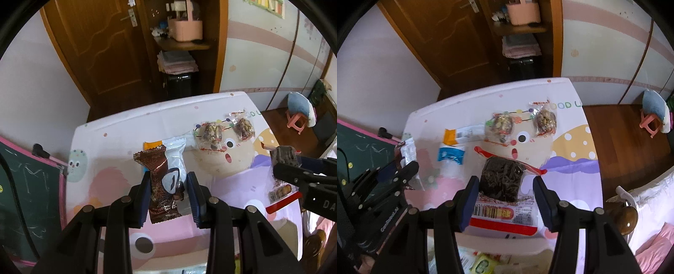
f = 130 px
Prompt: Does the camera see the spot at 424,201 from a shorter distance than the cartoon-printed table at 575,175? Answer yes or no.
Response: no

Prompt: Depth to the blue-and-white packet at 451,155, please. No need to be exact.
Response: 30 cm

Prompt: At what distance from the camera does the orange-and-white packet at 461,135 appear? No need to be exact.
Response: 32 cm

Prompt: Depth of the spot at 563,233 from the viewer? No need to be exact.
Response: 5 cm

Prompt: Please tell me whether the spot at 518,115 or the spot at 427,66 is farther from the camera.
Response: the spot at 427,66

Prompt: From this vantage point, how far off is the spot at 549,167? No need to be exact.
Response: 26 cm

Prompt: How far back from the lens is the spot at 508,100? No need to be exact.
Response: 35 cm

